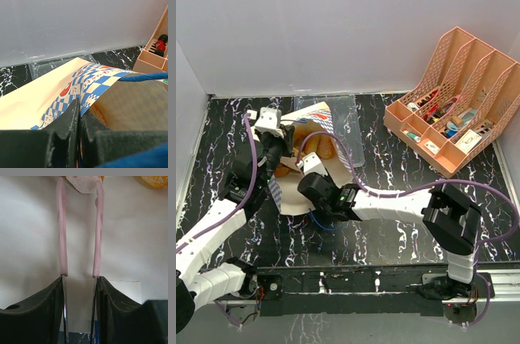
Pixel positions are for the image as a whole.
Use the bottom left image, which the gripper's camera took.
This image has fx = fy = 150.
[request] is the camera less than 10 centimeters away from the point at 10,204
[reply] No.
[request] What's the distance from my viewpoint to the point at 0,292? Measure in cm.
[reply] 17.7 centimeters.
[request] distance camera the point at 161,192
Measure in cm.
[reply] 18.9 centimeters.
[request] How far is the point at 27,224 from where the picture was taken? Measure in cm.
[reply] 18.7 centimeters.
